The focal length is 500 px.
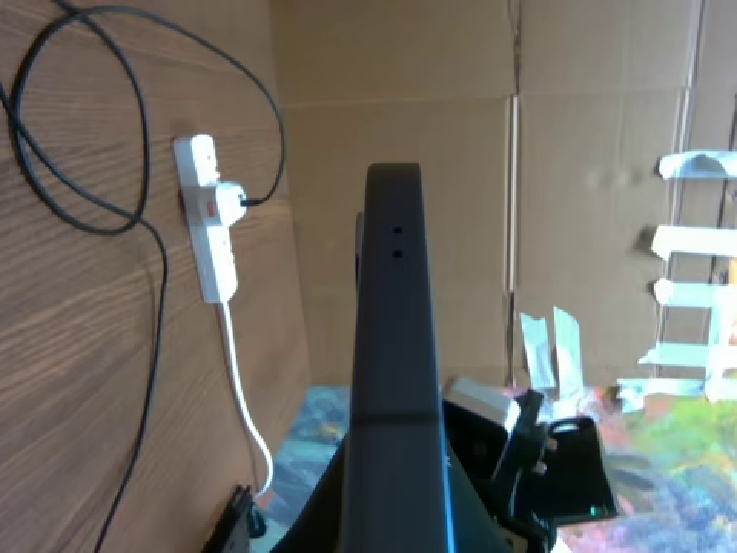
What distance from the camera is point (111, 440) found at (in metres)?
0.474

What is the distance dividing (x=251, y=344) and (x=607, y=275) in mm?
692

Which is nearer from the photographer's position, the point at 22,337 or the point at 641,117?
the point at 22,337

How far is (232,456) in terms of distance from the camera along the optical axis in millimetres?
722

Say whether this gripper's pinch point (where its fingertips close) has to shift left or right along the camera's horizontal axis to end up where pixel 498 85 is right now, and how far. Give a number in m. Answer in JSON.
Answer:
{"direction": "right", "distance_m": 0.233}

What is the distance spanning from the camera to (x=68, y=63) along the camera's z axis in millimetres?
435

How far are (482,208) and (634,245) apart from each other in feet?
1.011

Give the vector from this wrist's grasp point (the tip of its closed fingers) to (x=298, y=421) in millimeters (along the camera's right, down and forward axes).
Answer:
(-167, 307, 1090)

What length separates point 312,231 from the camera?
1.035 meters

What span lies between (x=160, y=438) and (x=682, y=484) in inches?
44.47

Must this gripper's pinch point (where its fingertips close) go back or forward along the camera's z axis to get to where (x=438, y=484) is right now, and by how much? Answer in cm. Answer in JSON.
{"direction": "back", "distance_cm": 2.9}

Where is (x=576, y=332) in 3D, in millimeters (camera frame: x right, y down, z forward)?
(435, 117, 1012)

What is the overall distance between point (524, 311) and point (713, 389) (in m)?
0.449

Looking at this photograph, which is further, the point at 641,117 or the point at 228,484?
the point at 641,117

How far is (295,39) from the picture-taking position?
0.934 metres

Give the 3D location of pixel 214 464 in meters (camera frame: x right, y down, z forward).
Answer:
(-0.202, 0.248, 0.670)

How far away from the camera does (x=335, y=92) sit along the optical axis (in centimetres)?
94.9

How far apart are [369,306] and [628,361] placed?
1.092 m

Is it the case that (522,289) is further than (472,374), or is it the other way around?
(472,374)

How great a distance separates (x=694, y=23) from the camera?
2.699ft

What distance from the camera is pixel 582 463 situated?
1.016 feet

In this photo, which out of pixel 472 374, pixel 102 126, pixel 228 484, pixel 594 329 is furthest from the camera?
pixel 472 374

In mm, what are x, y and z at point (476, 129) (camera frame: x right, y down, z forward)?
(205, -276, 928)

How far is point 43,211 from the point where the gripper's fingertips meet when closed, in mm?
412

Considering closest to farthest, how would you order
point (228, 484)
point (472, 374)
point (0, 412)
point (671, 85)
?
point (0, 412) → point (228, 484) → point (671, 85) → point (472, 374)

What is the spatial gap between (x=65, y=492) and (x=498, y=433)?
1.201ft

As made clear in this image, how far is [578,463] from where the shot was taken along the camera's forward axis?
12.23 inches
